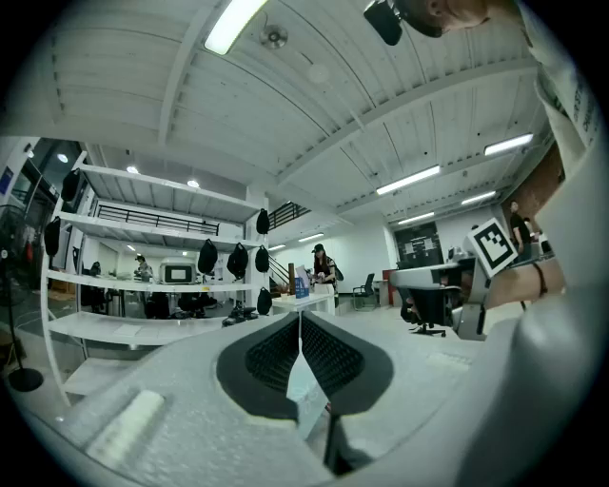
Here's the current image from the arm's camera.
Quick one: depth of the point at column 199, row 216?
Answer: 1.589 m
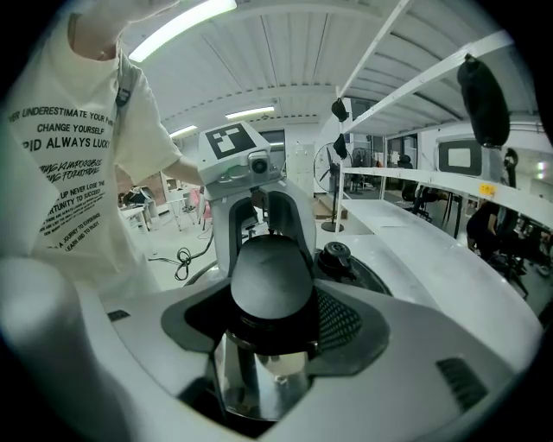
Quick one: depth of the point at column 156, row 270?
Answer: 1.496 m
